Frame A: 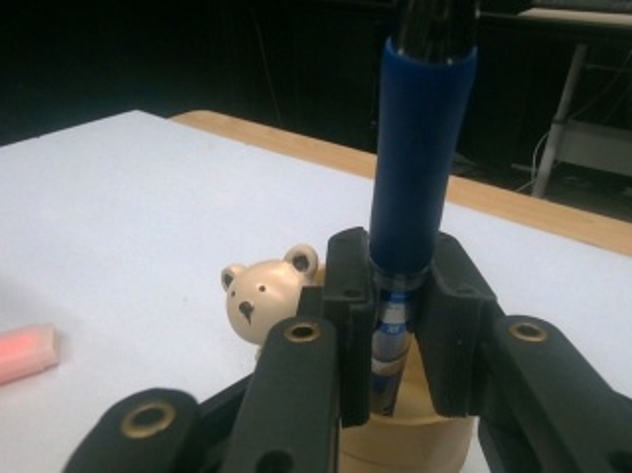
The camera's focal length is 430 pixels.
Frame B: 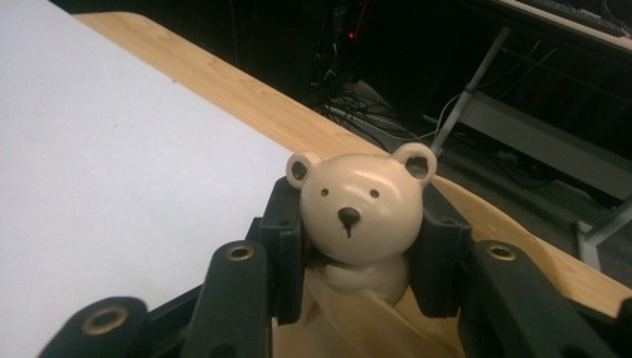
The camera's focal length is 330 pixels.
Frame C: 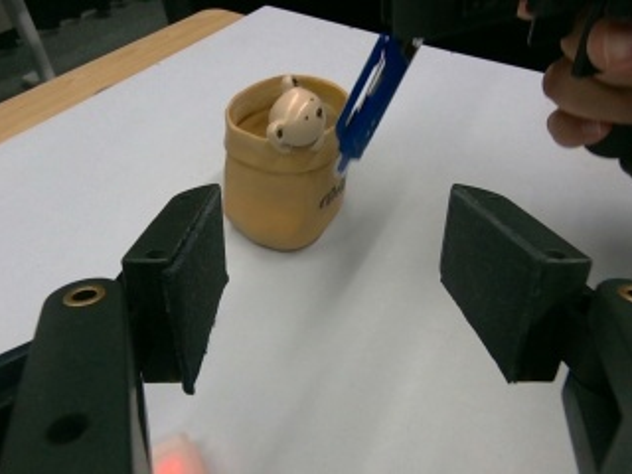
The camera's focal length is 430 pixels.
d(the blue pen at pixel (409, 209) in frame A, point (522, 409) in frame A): 3.6 cm
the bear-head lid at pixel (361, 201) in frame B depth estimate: 5.8 cm
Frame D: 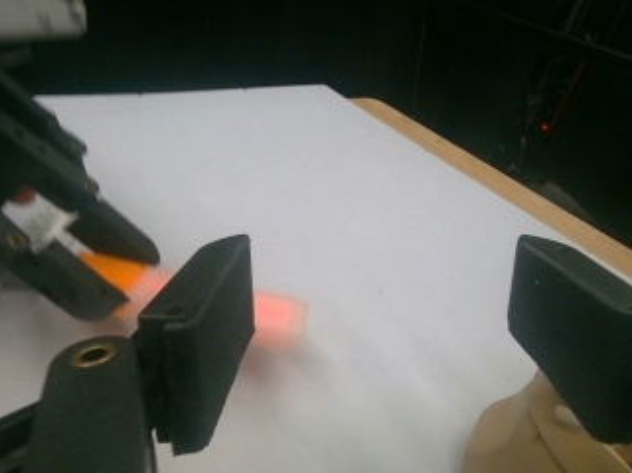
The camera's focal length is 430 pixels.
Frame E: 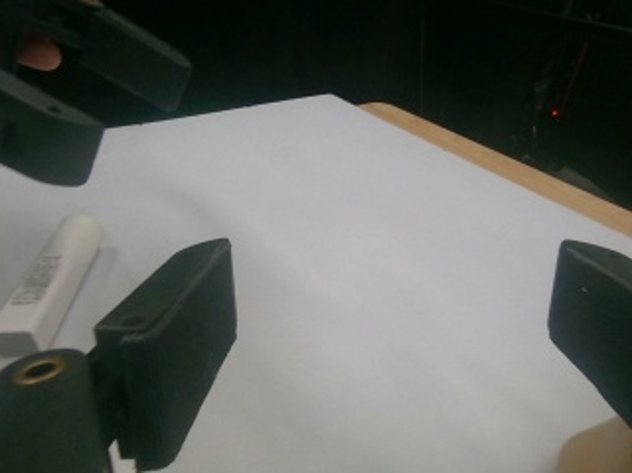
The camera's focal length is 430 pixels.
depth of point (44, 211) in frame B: 15.6 cm
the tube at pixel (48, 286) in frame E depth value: 22.3 cm
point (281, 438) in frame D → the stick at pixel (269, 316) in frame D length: 5.5 cm
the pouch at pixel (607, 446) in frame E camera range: 13.6 cm
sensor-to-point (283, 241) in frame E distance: 30.1 cm
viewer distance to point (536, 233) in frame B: 137.1 cm
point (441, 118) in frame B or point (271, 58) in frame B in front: point (271, 58) in frame B
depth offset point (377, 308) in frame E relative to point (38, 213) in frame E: -5.4 cm
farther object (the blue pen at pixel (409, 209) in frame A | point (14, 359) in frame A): point (14, 359) in frame A
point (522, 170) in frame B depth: 172.2 cm
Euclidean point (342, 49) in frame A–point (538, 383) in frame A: 150.0 cm
